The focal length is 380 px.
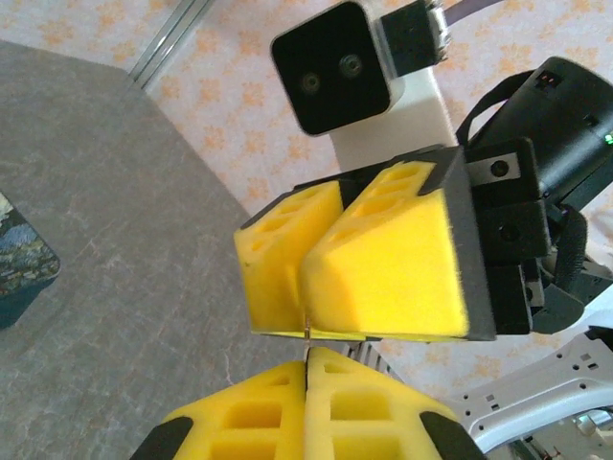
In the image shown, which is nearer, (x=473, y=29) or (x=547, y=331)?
(x=547, y=331)

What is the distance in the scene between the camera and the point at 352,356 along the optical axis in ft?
2.387

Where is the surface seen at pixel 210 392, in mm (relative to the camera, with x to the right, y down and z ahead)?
(-101, 178, 413)

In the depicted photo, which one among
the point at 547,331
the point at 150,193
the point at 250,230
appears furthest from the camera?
the point at 150,193

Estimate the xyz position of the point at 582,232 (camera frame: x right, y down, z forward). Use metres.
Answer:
(0.157, 0.001, 0.208)

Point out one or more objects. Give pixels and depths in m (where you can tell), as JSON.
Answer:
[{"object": "key", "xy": [306, 333]}, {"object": "blue-and-yellow painted tin", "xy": [19, 259], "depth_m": 0.269}]

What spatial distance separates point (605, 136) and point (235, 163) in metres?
0.690

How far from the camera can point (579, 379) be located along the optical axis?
1.234 ft

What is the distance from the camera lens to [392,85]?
0.142 m

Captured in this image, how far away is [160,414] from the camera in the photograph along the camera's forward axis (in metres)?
0.354

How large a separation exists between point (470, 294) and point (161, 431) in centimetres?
7.0

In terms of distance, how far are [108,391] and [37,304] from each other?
0.331 feet

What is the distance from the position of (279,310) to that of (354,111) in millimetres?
95

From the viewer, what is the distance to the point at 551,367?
39.8cm

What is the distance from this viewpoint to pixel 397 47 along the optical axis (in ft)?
0.454

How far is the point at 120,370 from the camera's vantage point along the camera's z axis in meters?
0.352

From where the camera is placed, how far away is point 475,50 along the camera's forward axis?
620 mm
